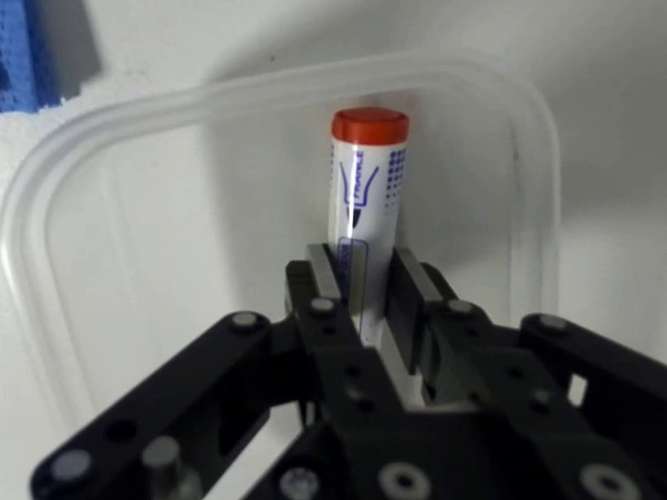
Prompt: Quick check: is the marker at (367, 128) more than 0.8 cm wide?
Response: yes

Prompt: If you use the shallow translucent plastic tub at (165, 203) as a reference, is the marker at (367, 128) on the left or the right in the photo?
Response: right

